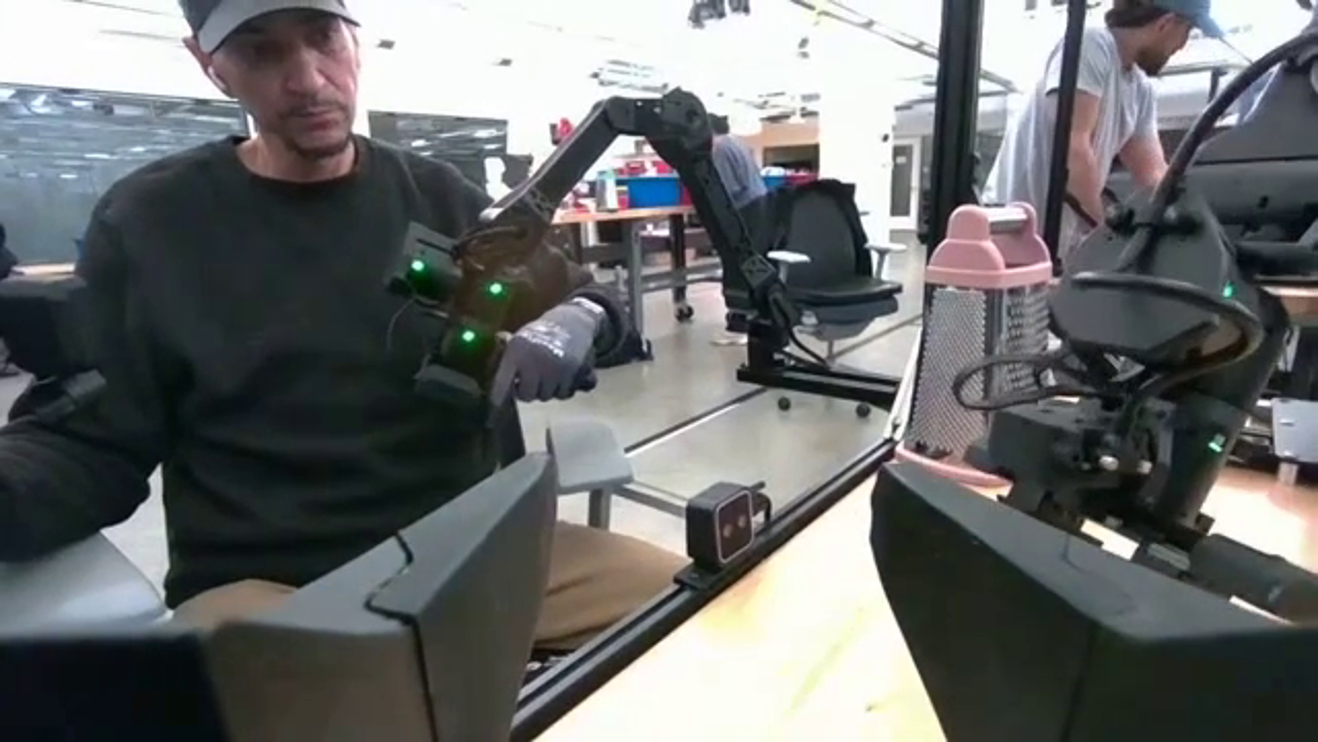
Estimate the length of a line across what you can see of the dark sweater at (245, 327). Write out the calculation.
Actual span ≈ 39.1 cm
Edge pixels: (243, 167), (250, 577)
Span in the image = √((250 − 243)² + (577 − 167)²) = 410 px
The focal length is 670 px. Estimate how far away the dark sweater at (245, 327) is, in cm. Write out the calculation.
Distance from the camera = focal length × actual span / span in the image = 670 × 39.1 / 410 = 63.9 cm
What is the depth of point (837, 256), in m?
3.518
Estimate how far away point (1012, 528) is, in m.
0.076
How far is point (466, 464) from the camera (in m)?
0.726
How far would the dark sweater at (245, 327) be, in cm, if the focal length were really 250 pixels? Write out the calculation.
Distance from the camera = focal length × actual span / span in the image = 250 × 39.1 / 410 = 23.8 cm
